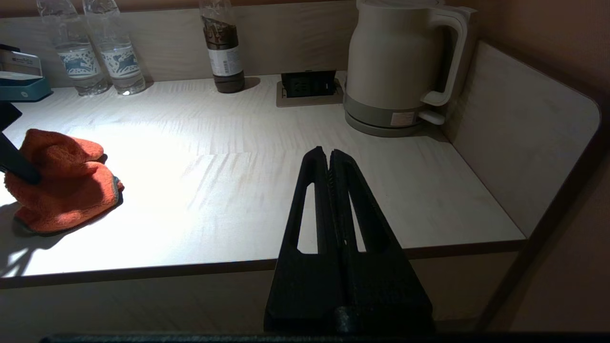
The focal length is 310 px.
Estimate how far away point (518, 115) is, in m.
0.332
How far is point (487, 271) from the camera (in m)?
0.361
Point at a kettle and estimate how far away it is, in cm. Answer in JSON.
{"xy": [392, 98], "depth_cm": 45.4}
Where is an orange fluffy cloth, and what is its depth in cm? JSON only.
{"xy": [75, 194], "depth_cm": 36.8}
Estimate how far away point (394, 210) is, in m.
0.375
